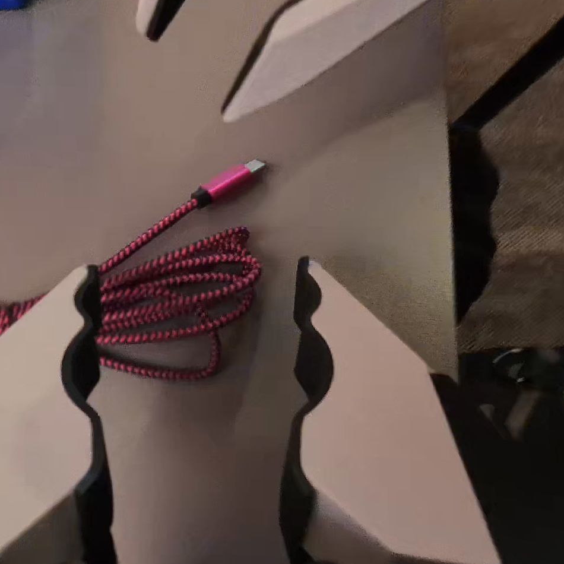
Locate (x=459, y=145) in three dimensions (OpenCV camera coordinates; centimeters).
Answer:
(13.0, -10.2, 40.7)

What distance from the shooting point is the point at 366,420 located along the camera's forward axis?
83 millimetres

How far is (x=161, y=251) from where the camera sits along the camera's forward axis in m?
0.175

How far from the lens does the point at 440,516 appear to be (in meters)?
0.069

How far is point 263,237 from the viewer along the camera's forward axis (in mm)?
181

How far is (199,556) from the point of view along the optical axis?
0.159 metres

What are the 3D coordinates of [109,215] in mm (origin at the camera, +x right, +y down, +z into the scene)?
(-67, -25, 175)

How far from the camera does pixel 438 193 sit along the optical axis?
193 millimetres

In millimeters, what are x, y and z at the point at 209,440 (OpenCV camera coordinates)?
(-27, 57, 166)

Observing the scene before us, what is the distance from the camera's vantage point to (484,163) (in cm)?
44.1

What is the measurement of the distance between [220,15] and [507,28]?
100.7 centimetres

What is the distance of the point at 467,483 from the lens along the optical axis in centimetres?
7.4

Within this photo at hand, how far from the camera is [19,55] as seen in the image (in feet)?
0.592
